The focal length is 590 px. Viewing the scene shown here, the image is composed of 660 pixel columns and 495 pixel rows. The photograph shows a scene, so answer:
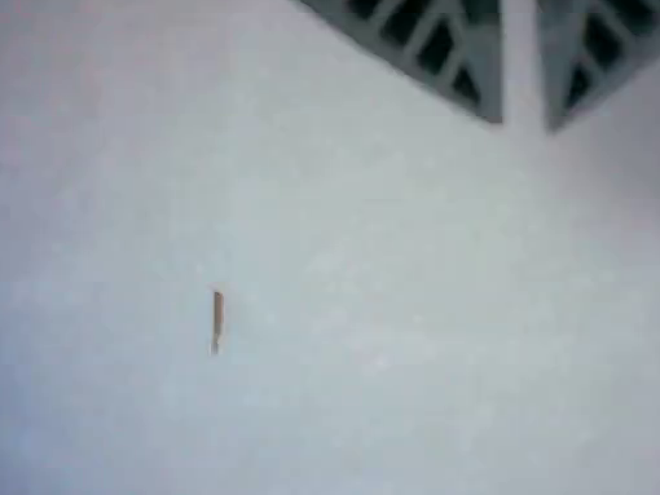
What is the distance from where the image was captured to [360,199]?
16.0 cm

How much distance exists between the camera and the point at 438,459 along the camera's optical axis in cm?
15.4

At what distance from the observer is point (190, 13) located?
6.32 inches

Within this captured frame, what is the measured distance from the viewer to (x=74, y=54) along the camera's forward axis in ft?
0.512

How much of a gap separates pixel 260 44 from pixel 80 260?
75 mm

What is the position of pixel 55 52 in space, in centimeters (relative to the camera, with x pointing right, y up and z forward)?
(-7.3, 5.2, 15.6)

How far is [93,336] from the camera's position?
14.9 centimetres

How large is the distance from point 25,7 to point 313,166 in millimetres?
88

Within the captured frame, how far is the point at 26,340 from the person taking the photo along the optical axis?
0.147 m

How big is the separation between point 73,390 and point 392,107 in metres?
0.111

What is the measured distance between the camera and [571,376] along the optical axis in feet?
0.525

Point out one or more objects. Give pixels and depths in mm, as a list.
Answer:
- white paper (315, 383): 153 mm

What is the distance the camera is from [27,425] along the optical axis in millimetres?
145

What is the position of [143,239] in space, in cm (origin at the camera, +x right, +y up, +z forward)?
(-4.8, 0.2, 15.3)
